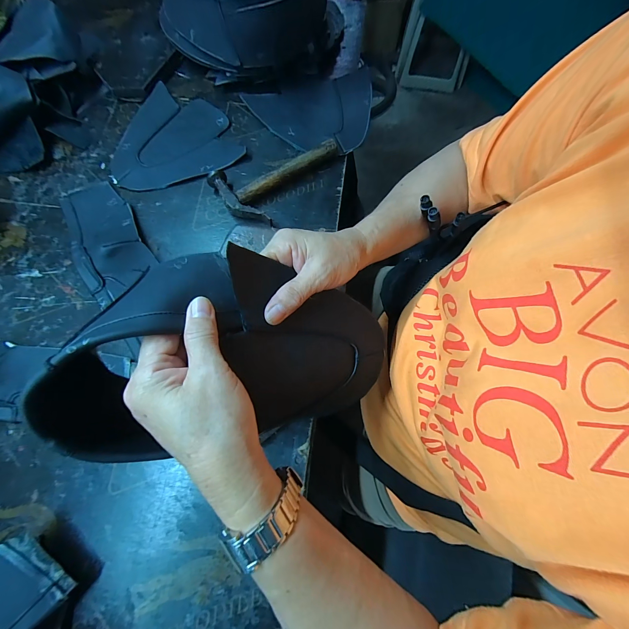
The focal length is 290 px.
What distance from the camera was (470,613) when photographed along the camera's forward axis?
20.0cm

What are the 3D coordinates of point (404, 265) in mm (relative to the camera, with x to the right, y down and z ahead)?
(131, -71, 418)

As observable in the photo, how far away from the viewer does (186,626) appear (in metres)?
0.27

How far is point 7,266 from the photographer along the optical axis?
39.9 cm

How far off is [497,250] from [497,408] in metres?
0.12

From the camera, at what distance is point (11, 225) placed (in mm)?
419

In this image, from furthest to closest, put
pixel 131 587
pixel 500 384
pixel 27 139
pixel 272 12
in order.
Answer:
pixel 27 139, pixel 272 12, pixel 131 587, pixel 500 384

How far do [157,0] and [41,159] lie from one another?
1.289 ft

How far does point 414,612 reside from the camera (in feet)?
0.64

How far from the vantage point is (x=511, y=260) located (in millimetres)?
207

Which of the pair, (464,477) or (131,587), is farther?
(131,587)

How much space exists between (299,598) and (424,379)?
0.20 meters

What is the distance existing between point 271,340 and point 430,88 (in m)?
1.77

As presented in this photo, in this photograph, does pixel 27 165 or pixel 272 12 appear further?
pixel 27 165

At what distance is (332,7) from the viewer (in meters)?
0.53

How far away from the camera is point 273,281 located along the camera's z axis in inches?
9.53

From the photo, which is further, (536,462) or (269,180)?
(269,180)

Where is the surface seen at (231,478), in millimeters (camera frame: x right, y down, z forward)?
(-45, 89, 156)

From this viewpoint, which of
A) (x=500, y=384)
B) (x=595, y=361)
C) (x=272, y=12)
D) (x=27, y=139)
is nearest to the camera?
(x=595, y=361)

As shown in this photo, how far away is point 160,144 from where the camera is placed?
45.5 cm

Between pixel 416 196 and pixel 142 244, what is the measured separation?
0.35m

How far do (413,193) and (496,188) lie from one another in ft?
0.26

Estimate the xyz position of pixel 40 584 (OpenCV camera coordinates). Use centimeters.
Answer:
(-24.5, 24.2, 25.7)
